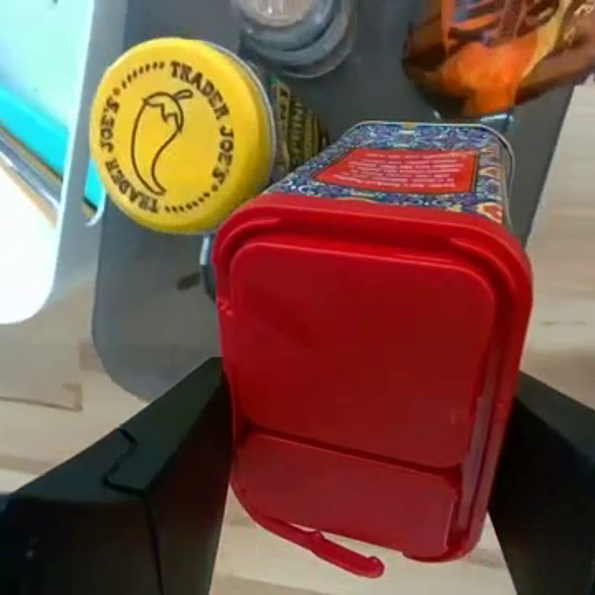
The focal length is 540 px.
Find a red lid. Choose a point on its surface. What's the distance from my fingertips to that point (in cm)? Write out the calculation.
Where the fingertips would meet: at (360, 388), depth ≈ 10.9 cm
Red lid: at (377, 291), depth ≈ 7.5 cm
Ahead = object depth − fingertip depth = 7.5 − 10.9 = -3.4 cm
Right of the fingertips ≈ -0.1 cm
Down from the fingertips ≈ -1.9 cm
Distance = √(ahead² + right² + down²) = √((-3.4)² + (-0.1)² + (-1.9)²) = 3.9 cm
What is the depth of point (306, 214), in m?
0.076
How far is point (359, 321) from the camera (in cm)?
7.8
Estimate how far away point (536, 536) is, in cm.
8.3
